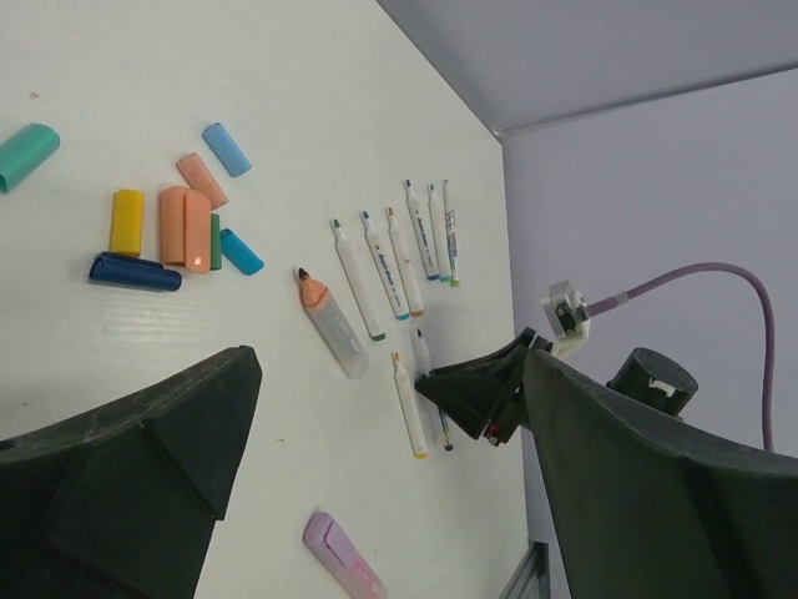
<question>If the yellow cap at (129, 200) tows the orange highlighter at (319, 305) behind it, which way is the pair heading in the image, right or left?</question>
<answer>Left</answer>
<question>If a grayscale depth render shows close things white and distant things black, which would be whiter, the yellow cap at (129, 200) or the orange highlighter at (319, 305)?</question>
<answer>The yellow cap</answer>
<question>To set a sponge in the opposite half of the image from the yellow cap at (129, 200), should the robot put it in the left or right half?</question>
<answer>Right</answer>
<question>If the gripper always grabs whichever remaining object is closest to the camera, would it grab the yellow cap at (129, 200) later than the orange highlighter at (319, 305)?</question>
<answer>No</answer>
